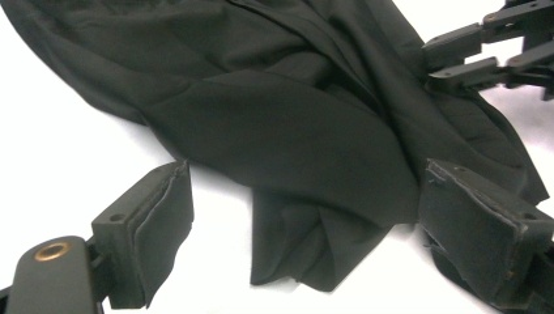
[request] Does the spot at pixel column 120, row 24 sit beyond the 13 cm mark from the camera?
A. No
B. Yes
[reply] B
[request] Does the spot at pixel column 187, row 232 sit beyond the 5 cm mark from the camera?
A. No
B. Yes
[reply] B
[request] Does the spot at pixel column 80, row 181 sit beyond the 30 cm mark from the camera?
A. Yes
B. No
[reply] B
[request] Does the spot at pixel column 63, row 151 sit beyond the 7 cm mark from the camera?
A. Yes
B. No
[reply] A
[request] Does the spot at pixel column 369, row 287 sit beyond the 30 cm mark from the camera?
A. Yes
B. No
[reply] B
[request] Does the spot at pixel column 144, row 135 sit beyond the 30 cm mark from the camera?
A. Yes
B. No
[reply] B
